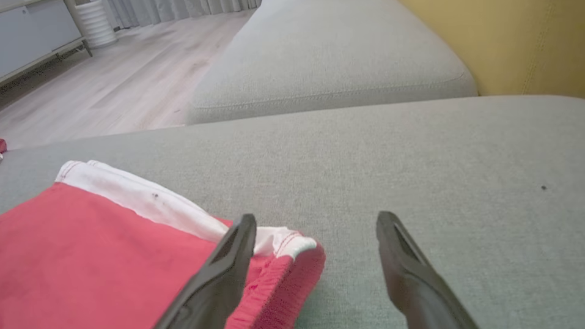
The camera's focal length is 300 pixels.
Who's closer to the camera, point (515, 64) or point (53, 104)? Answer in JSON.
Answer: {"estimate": "point (515, 64)"}
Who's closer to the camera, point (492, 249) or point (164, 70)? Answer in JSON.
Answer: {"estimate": "point (492, 249)"}
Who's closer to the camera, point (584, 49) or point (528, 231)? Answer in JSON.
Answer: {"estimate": "point (528, 231)"}
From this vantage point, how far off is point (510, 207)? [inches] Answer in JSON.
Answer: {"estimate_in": 8.1}
